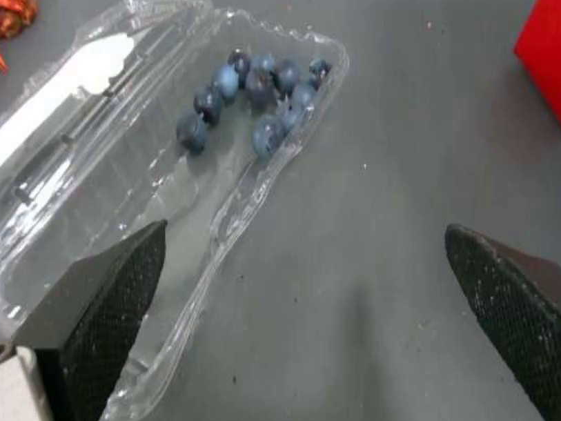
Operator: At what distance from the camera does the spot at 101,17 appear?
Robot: Roughly 29.8 cm.
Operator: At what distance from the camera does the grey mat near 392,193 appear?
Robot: Roughly 20.0 cm.
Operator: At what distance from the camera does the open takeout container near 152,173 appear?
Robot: Roughly 21.0 cm.
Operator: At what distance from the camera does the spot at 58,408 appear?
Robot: Roughly 6.8 cm.
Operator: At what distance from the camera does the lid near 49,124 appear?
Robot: Roughly 19.3 cm.
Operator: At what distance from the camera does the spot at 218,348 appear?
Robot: Roughly 15.8 cm.
